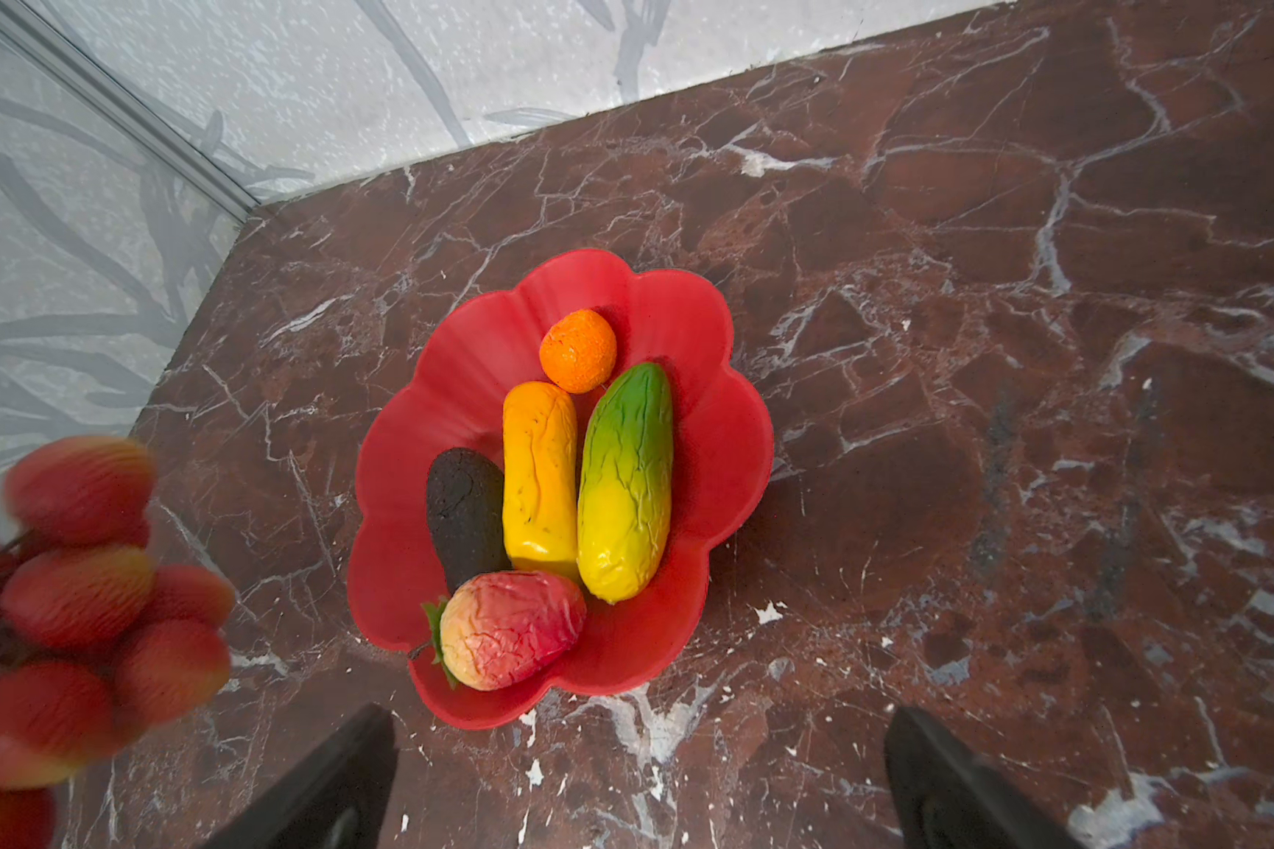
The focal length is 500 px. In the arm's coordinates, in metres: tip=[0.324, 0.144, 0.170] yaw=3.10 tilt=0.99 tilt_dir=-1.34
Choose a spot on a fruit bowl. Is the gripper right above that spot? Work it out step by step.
Fruit bowl: pixel (665, 311)
Spot straight below the gripper: (764, 720)
Gap right in the image ≈ -0.026 m
Gap up in the image ≈ 0.200 m
Image right, in the arm's axes = (cos(yaw), sin(yaw)) = (cos(3.10), sin(3.10)) = (-0.999, 0.042)
Image up, in the arm's axes = (-sin(yaw), cos(yaw)) = (-0.042, -0.999)
Move = gap right * image right + gap up * image up = -0.026 * (-0.999, 0.042) + 0.200 * (-0.042, -0.999) = (0.018, -0.201) m
Target = tip + move = (0.324, 0.144) + (0.018, -0.201) = (0.342, -0.057) m
Distance to move = sqrt(0.018^2 + (-0.201)^2) = 0.202 m
Lined up (within 0.02 m)? 0.202 >= 0.02, so no
